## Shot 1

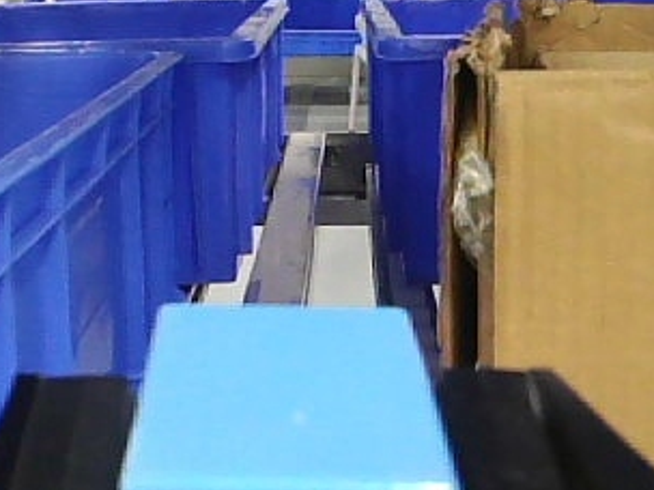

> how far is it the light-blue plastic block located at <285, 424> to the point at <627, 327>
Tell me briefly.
Roughly 11.6 in in a straight line.
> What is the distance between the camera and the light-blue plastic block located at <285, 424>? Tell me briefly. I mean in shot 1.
Maybe 3.7 in.
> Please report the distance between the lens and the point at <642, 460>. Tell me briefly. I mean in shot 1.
Estimated at 3.7 in.
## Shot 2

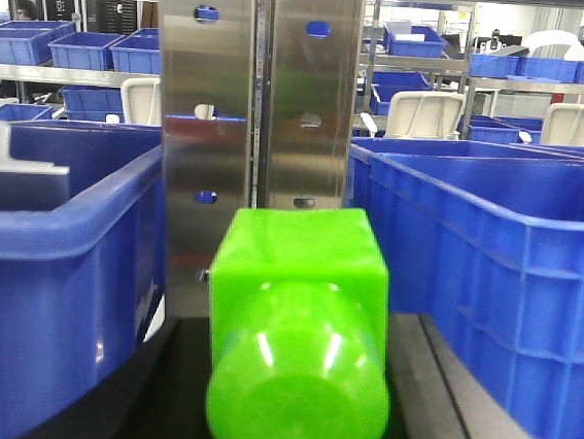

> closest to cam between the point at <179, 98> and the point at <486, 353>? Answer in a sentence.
It looks like the point at <179, 98> is nearer.
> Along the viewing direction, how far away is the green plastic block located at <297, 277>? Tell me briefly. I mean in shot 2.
Maybe 3.5 in.
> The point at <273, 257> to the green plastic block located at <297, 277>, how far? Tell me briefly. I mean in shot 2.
~0.2 in
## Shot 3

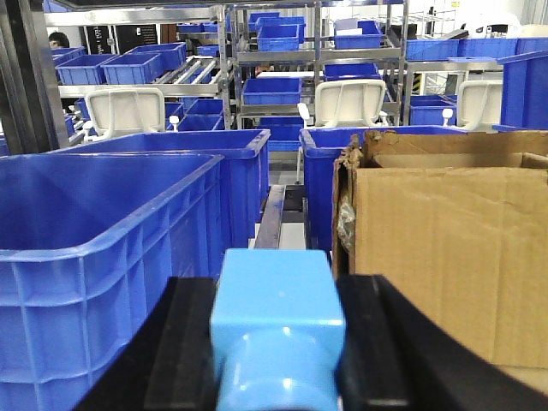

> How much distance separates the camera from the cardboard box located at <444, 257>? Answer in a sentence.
It's 12.8 in away.
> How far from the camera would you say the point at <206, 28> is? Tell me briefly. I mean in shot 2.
Close to 10.0 in.
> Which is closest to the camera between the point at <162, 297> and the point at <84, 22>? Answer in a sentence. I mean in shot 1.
The point at <162, 297> is nearer.
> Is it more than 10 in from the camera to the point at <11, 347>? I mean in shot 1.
Yes
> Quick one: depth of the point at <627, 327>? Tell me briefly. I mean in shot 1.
Looks like 14.6 in.
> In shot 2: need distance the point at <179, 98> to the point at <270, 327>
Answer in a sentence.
I get 8.2 in.
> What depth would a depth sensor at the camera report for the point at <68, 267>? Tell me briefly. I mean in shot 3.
Maybe 9.1 in.
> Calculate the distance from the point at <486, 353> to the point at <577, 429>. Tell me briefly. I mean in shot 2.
Estimated: 2.4 in.
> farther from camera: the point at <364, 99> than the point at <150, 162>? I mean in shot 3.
Yes
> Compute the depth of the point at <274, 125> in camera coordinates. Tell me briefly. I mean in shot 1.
About 36.7 in.
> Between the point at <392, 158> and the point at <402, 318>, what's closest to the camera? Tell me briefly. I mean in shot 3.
The point at <402, 318>, by the look of it.
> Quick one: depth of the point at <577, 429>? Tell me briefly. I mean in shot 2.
Maybe 11.7 in.
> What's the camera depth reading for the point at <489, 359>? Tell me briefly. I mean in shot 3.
Somewhere near 13.2 in.
